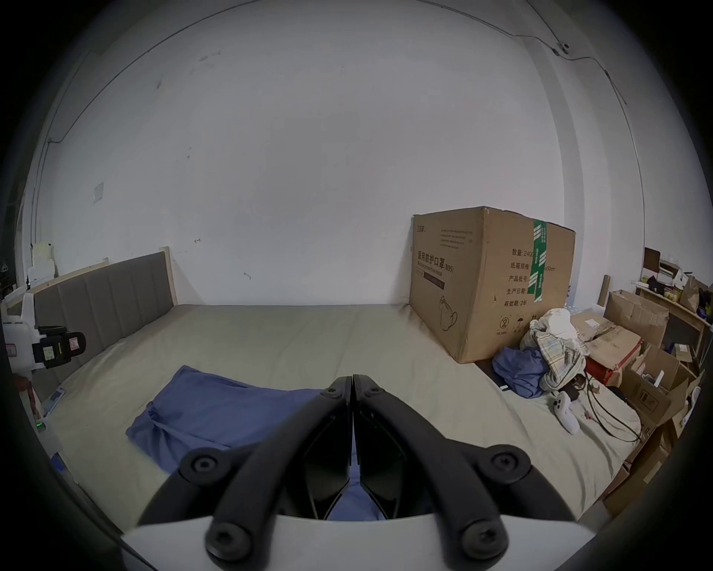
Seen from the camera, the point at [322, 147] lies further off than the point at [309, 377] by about 39.0 centimeters.
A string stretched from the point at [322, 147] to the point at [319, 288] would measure 76.9 centimeters.
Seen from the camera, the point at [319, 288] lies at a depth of 115.1 centimeters.
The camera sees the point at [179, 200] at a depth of 93.2 centimeters.
